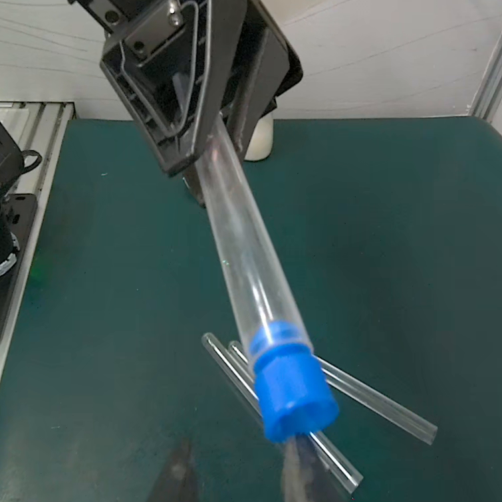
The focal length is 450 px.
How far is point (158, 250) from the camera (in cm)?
51.9
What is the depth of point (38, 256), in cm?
49.2
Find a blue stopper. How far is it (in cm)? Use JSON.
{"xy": [294, 393], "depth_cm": 9.0}
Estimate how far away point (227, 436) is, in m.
0.371
